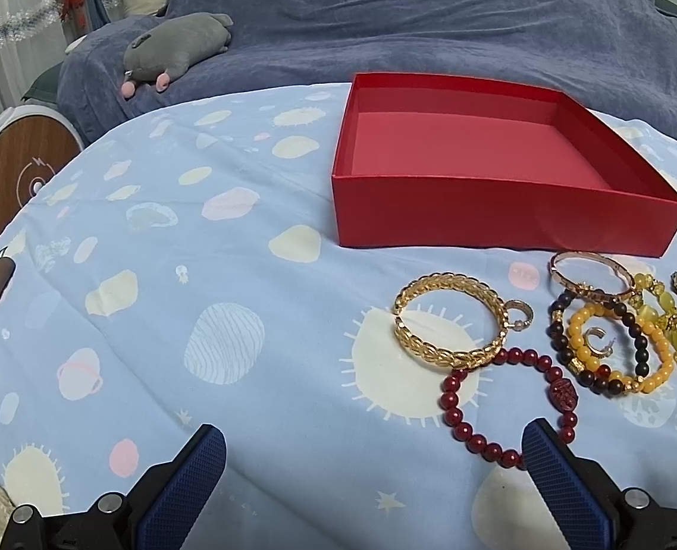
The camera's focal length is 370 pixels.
<question>Please tell me whether the spot at (87, 389) or the spot at (435, 144) is farther from the camera.</question>
<answer>the spot at (435, 144)</answer>
<question>Which is nearer to the camera, would you say: the spot at (359, 176) or the spot at (605, 499)?</question>
<answer>the spot at (605, 499)</answer>
<question>Is the spot at (462, 244) in excess of 9.5 centimetres from the lens?</question>
<answer>yes</answer>
<question>closest to cam between the spot at (369, 395) and the spot at (82, 330)?</question>
<answer>the spot at (369, 395)</answer>
<question>Tell me the distance between the spot at (435, 144) and the spot at (605, 499). Report lengths in centimetres.</question>
<answer>31.7 centimetres</answer>
<question>I'm wondering how far the spot at (462, 244) is from the spot at (87, 389). Report lengths in centimetres.</question>
<answer>23.7 centimetres</answer>
